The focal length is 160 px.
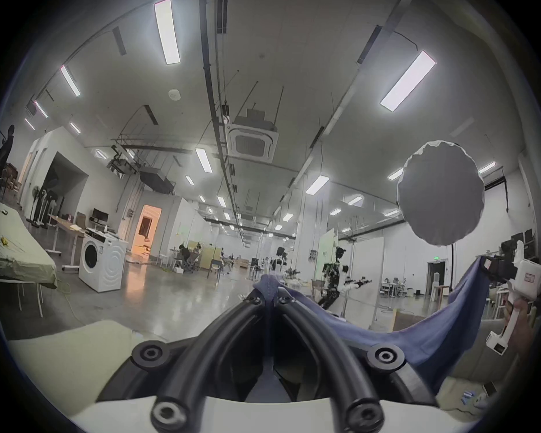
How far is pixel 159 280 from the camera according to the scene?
3.554 metres

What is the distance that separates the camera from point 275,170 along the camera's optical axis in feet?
24.112

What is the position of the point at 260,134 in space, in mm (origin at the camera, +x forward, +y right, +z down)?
(2860, -194, -1555)

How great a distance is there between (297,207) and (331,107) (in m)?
4.771

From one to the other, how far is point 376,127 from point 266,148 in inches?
144.40

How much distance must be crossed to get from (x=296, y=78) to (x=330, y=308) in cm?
596.9

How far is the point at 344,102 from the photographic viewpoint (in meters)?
2.590

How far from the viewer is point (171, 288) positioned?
3349 millimetres

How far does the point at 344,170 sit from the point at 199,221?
274.58 inches

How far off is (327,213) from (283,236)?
246.2 centimetres

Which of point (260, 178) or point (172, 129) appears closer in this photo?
point (172, 129)

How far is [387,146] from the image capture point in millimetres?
4412

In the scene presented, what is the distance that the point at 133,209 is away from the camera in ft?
19.112

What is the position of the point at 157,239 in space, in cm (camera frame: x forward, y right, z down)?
(589.8, -483.8, 96.2)

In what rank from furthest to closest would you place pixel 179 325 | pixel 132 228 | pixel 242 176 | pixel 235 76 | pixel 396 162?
pixel 242 176 → pixel 132 228 → pixel 396 162 → pixel 235 76 → pixel 179 325

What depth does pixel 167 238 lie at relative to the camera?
5984 mm

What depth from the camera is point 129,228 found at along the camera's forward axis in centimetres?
566.1

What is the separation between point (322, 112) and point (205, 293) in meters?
6.067

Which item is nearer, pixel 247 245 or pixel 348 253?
pixel 348 253

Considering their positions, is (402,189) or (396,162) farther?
(396,162)

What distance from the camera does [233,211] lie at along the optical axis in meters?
8.215

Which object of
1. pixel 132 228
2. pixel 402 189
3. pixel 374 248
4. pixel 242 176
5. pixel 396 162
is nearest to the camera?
pixel 402 189

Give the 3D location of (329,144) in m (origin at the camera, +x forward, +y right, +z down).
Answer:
(5.222, 2.084, -2.549)
